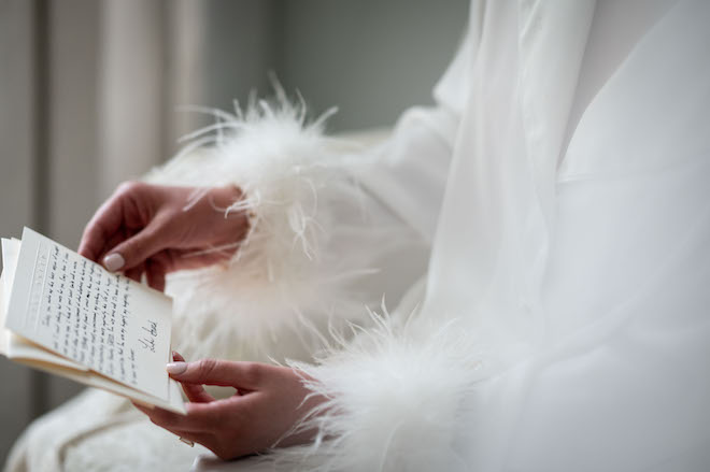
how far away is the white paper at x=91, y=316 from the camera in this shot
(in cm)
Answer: 65 cm
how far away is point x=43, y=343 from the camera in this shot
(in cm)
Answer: 58 cm
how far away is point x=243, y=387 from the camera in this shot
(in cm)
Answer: 67 cm
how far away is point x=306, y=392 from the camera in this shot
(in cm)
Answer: 68 cm
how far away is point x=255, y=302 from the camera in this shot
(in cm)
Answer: 88 cm
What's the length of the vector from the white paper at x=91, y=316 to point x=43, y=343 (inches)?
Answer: 3 in
